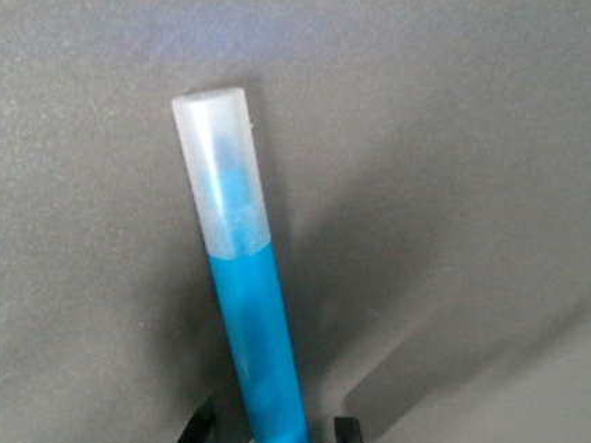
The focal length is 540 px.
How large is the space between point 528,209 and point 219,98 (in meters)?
0.09

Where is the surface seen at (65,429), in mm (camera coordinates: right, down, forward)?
(-63, 57, 142)

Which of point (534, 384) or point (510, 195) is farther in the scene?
point (534, 384)

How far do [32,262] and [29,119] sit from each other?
3.3 centimetres

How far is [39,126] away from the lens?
0.12m

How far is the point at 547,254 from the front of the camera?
5.81 inches

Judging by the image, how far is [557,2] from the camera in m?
0.12

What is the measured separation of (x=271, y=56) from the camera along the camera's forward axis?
120 millimetres

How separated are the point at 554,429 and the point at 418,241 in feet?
0.29

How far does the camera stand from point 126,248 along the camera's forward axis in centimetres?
12.8

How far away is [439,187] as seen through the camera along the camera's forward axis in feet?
0.45

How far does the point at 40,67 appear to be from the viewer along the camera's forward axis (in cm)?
11.3

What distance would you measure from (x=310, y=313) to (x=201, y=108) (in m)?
0.06

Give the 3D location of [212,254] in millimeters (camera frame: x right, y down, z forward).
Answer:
(-19, 8, 123)

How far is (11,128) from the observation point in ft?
0.38

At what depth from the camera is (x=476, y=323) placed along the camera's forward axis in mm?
151

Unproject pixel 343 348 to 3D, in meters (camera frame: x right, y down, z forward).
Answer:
(0.014, 0.035, 0.147)

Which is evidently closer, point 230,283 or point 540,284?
point 230,283

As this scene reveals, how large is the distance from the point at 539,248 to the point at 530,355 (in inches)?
1.39

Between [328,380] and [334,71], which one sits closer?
[334,71]

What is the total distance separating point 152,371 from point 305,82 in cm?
8.4
